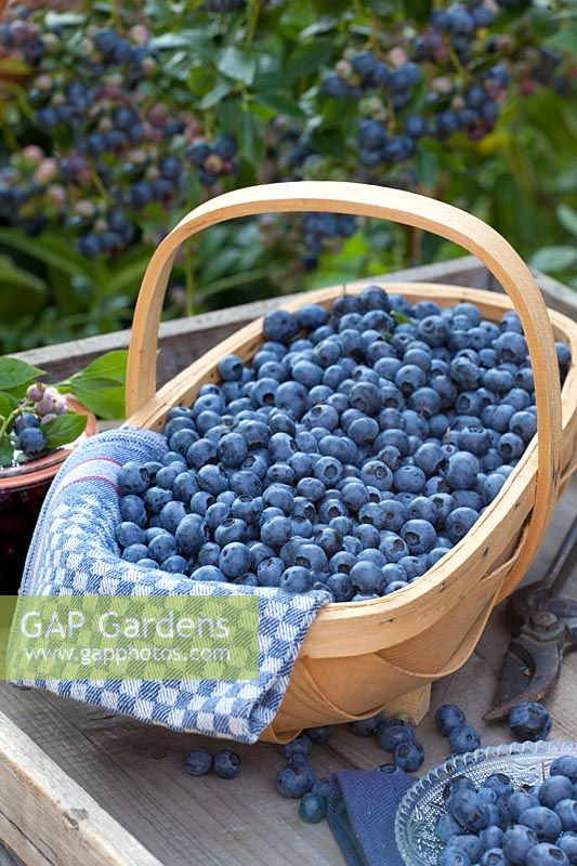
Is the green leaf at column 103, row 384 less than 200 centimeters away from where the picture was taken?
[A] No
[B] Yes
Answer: B
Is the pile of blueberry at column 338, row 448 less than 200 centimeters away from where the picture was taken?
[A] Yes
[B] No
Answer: A
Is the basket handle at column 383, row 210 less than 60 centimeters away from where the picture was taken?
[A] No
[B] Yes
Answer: A
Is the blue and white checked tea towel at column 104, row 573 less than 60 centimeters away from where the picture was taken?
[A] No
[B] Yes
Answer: A
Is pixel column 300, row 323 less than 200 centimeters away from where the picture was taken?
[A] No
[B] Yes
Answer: B
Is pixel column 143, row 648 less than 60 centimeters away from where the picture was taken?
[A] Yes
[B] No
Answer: B
